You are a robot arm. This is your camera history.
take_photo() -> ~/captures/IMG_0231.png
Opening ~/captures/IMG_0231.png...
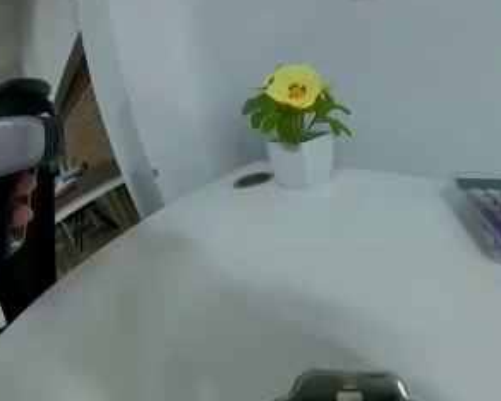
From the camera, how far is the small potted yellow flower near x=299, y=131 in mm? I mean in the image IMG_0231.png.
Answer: Along the camera's viewing axis, the small potted yellow flower near x=299, y=131 is 326 mm out.
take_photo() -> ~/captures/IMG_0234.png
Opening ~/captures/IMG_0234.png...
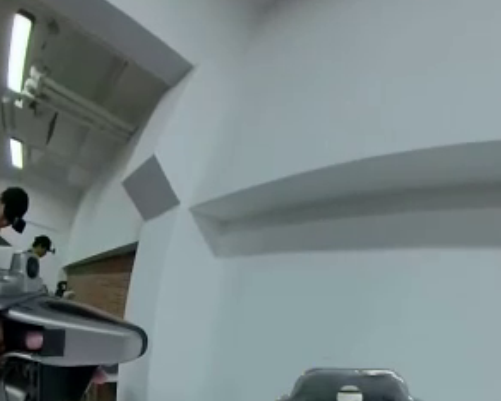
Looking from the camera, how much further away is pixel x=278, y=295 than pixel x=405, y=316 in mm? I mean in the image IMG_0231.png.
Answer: Compared with pixel x=405, y=316, pixel x=278, y=295 is farther from the lens by 60 mm.
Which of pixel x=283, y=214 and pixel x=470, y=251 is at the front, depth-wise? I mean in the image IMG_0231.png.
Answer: From the camera's viewpoint, the closer of pixel x=283, y=214 and pixel x=470, y=251 is pixel x=470, y=251.
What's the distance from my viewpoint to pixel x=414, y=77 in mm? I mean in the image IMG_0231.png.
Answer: The camera sees pixel x=414, y=77 at a depth of 387 mm.
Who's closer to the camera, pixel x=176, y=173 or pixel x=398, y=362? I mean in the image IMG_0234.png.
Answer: Of pixel x=176, y=173 and pixel x=398, y=362, the lower depth value goes to pixel x=398, y=362.
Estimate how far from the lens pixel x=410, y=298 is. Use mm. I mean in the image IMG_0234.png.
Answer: The camera depth at pixel x=410, y=298 is 473 mm.
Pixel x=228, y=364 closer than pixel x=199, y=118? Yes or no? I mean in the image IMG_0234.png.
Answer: Yes
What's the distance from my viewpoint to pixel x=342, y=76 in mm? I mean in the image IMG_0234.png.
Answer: The estimated depth of pixel x=342, y=76 from the camera is 779 mm.
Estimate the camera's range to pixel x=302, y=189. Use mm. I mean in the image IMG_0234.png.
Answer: From where the picture was taken, pixel x=302, y=189 is about 768 mm away.
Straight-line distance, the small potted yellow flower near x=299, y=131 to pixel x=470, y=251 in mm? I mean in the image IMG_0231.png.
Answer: A straight line from the small potted yellow flower near x=299, y=131 to pixel x=470, y=251 would be 237 mm long.
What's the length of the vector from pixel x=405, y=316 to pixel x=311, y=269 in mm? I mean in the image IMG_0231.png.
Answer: Measured in 3D, the distance from pixel x=405, y=316 to pixel x=311, y=269 is 90 mm.
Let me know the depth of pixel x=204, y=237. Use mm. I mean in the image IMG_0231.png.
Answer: Pixel x=204, y=237 is at a depth of 325 mm.
